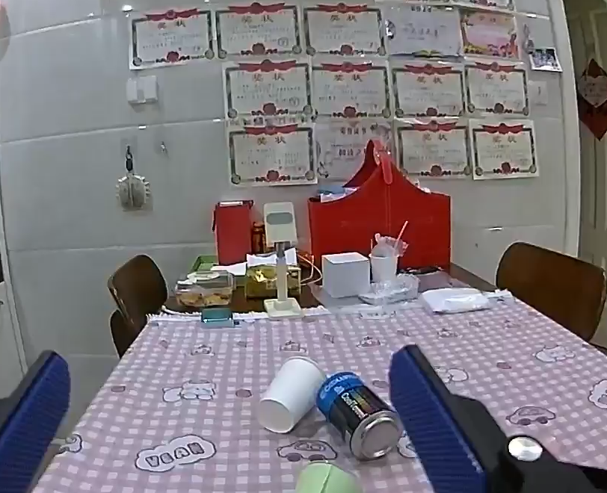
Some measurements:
In three-dimensional space, how far apart are the white box at x=345, y=273 and the spot at pixel x=258, y=232, in cm? A rough figure will do. Say it as you would aloud.
Thirty-seven centimetres.

Say the depth of the white paper cup at x=289, y=393. Use cm. A rough figure will do. Say it as you would aloud.
Fifty-four centimetres.

The blue can at x=355, y=413 is how far from the white paper cup at x=289, y=393, in cm? A rough figure will do. Say it as you would aloud.
Ten centimetres.

For this image, determine the depth of the blue can at x=355, y=413. Use cm. A rough figure will do. Say it as you would aloud.
Forty-seven centimetres.

Estimate depth: the pink checked tablecloth at x=224, y=389. Use cm. A rough figure will do. Say it as you would aloud.
Sixty-four centimetres.

What distance separates the spot at pixel x=52, y=323 from the camera, in cm? A rough figure will do. Say it as you would aloud.
One hundred forty-five centimetres.

Does the camera see the spot at pixel x=262, y=380 from a shorter distance than the white box at x=345, y=273? Return a boolean.
True

